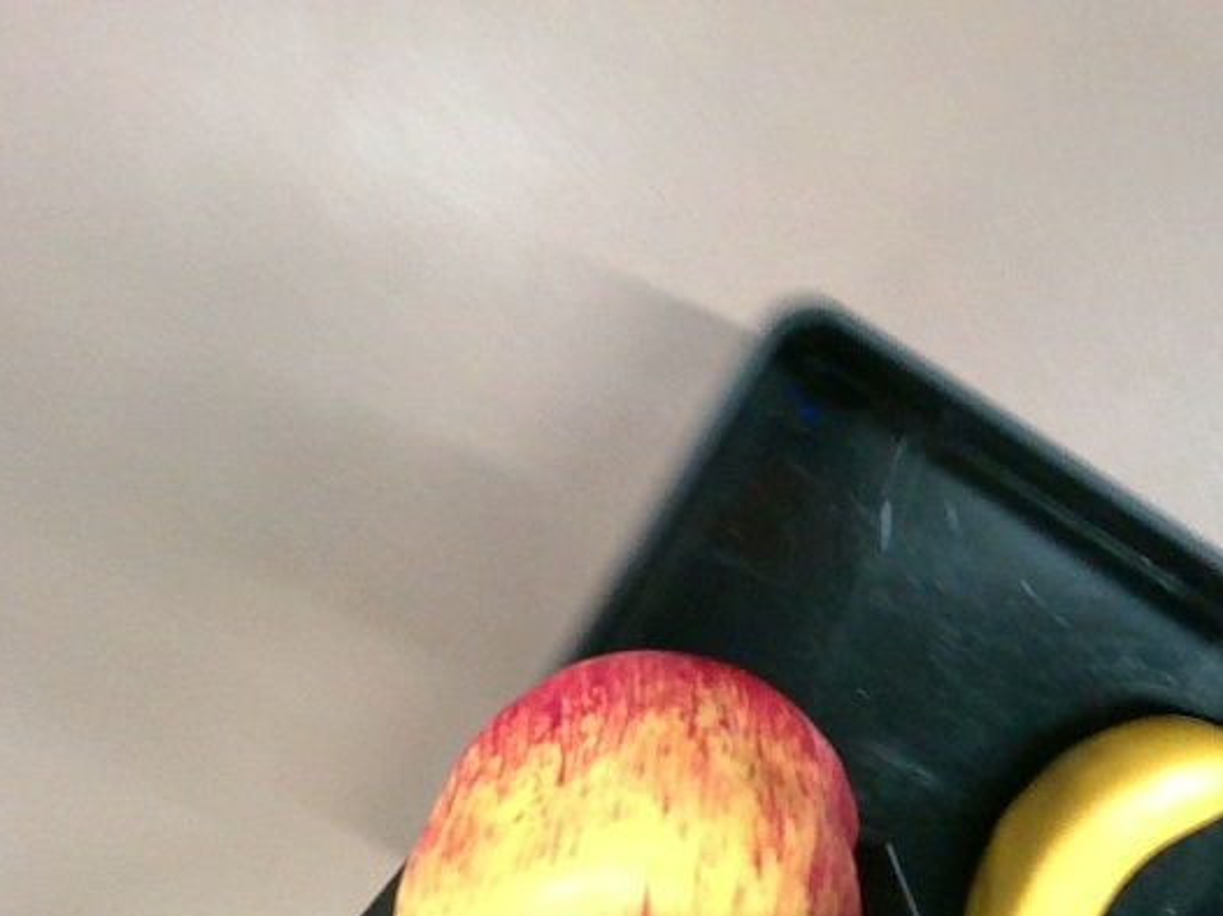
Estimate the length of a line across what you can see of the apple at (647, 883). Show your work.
Actual size: about 6.1 cm
Edges: (401, 883), (859, 883)
Apparent size = 859 - 401 = 458 px
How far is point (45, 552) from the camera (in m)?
0.362
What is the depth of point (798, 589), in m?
0.328
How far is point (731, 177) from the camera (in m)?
0.302
